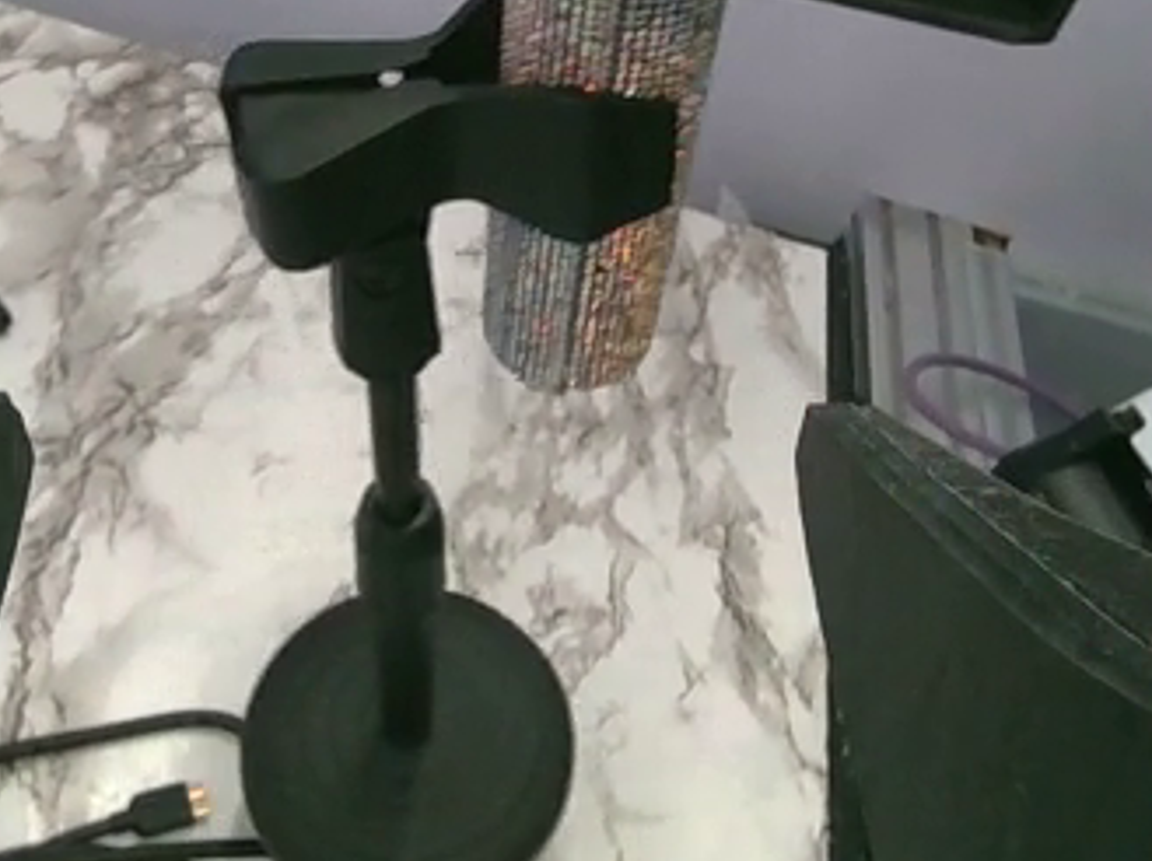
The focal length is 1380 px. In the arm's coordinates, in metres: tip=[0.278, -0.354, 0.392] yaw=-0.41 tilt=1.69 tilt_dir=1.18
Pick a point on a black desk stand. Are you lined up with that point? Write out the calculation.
Black desk stand: pixel (411, 712)
Going straight down, the gripper lands: below the picture
Gap right in the picture ≈ 0.042 m
Gap up in the picture ≈ 0.122 m
Picture right, in the arm's axes = (cos(yaw), sin(yaw)) = (cos(-0.41), sin(-0.41)) = (0.917, -0.399)
Picture up, in the arm's axes = (-sin(yaw), cos(yaw)) = (0.399, 0.917)
Move = gap right × picture right + gap up × picture up = 0.042 × (0.917, -0.399) + 0.122 × (0.399, 0.917) = (0.087, 0.095) m
Target = tip + move = (0.278, -0.354) + (0.087, 0.095) = (0.365, -0.259) m
Length of the move = √(0.087² + 0.095²) = 0.129 m
Lined up (within 0.02 m)? 0.129 ≥ 0.02, so no
